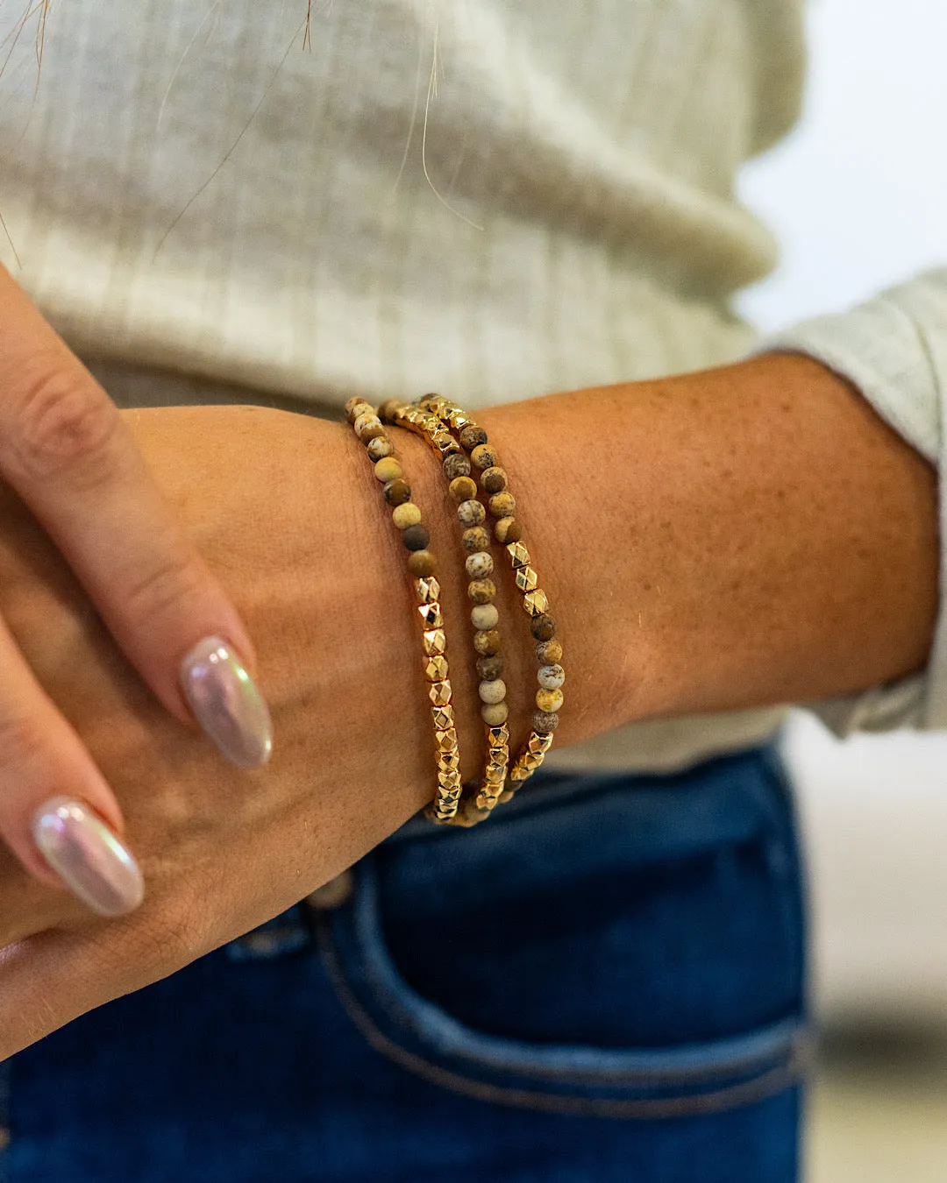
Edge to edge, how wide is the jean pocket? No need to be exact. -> about 9 cm
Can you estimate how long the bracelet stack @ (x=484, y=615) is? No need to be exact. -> about 6 cm
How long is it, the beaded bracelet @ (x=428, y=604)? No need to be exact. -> about 6 cm
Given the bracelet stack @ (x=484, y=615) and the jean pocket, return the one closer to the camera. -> the bracelet stack
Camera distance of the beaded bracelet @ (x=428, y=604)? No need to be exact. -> about 20 cm
